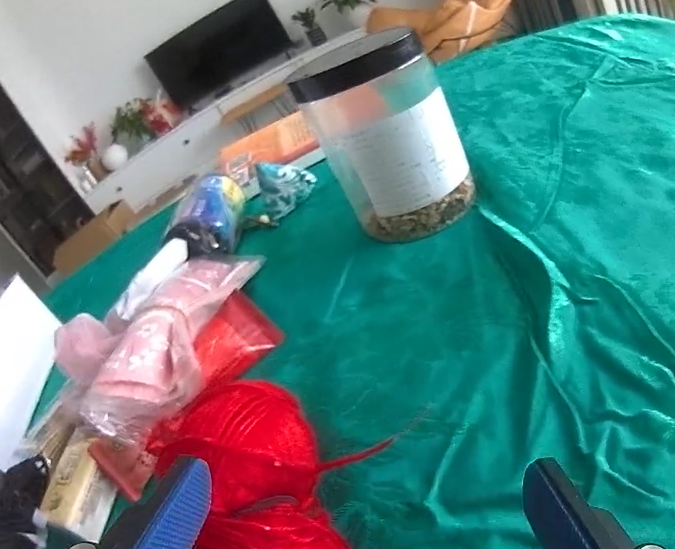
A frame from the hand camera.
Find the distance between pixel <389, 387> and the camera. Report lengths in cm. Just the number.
19.6
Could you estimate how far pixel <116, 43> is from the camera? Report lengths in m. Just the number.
2.511
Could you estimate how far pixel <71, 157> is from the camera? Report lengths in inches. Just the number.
110.6
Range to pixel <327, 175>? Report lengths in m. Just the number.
0.422
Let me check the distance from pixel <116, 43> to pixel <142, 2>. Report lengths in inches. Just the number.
12.9
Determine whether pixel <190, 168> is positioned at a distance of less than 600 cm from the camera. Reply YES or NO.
YES
